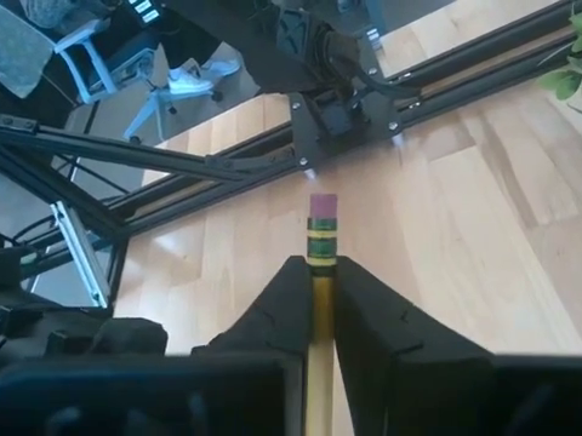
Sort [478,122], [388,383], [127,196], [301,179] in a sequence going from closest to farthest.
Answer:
[388,383], [478,122], [301,179], [127,196]

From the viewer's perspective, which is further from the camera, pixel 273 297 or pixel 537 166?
pixel 537 166

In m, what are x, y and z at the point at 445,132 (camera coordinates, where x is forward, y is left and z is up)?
(0.421, -0.165, 0.091)

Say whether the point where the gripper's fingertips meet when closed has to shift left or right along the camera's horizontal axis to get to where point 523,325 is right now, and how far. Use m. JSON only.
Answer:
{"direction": "right", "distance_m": 0.163}

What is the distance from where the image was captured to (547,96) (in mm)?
388

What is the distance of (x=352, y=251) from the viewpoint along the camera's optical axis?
1.290 feet

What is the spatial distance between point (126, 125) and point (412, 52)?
2591 mm

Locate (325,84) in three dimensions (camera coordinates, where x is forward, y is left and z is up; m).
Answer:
(0.388, -0.034, 0.132)

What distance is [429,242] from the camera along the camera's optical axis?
36.1cm

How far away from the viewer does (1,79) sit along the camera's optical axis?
302.7 cm

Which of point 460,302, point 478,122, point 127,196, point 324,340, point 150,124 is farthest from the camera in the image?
point 150,124

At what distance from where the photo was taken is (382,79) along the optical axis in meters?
0.482

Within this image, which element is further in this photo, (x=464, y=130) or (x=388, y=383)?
(x=464, y=130)

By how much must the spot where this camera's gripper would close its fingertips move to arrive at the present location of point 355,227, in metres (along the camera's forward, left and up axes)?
(0.299, -0.059, 0.009)

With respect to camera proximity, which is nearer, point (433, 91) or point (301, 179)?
point (433, 91)

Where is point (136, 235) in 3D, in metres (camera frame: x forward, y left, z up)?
(0.577, 0.230, -0.026)

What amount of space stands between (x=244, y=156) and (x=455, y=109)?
26.2 centimetres

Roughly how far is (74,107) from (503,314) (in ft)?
13.045

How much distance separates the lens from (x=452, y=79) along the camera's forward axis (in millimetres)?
431

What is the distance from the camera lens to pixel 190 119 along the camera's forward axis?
236.9 cm

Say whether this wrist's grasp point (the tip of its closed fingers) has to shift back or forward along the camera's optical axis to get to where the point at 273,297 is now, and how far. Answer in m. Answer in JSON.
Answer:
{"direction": "back", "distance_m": 0.029}

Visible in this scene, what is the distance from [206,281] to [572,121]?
40.5 cm

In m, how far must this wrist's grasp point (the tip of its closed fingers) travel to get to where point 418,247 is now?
0.277

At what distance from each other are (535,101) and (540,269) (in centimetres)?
18.4

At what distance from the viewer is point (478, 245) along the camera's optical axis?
0.339 metres

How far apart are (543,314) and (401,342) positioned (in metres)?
0.285

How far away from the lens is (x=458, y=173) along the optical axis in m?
0.387
